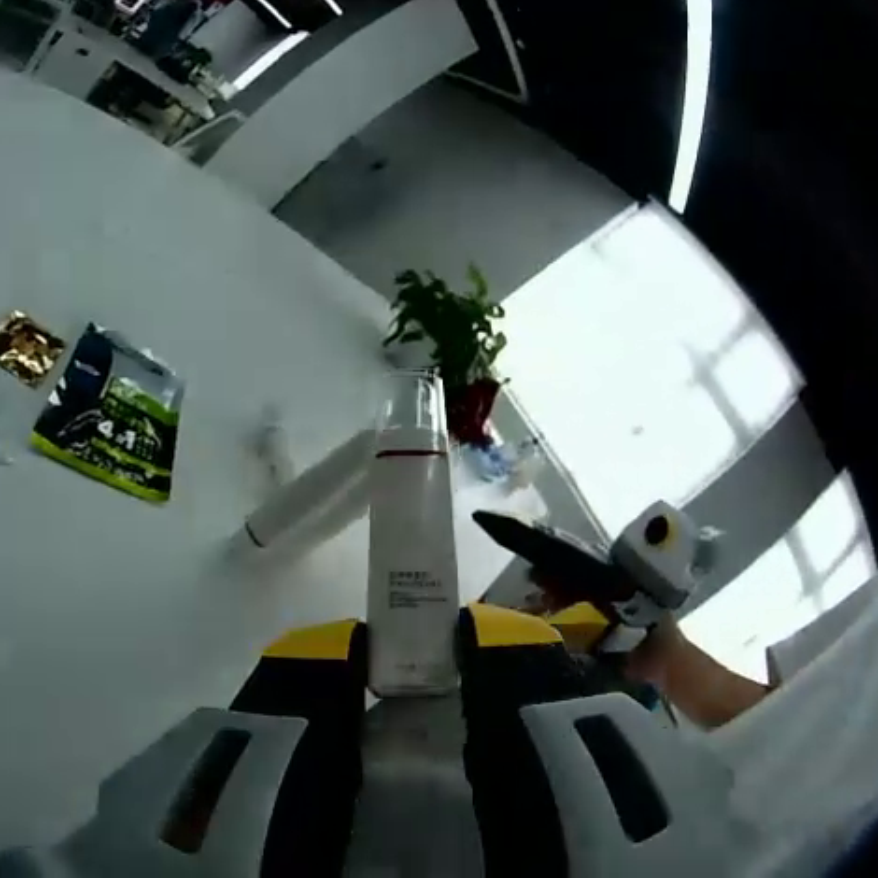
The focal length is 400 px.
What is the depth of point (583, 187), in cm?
231.6
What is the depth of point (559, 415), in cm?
239.4
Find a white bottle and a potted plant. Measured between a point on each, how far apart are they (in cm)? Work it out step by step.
White bottle: pixel (411, 537), depth ≈ 11.7 cm
Potted plant: pixel (438, 316), depth ≈ 101.3 cm
Difference across the image ≈ 34.1 cm
Depth difference = 101.3 - 11.7 = 89.6 cm
Distance = √(difference across the image² + depth difference²) = √(34.1² + 89.6²) = 95.9 cm
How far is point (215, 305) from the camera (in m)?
0.48
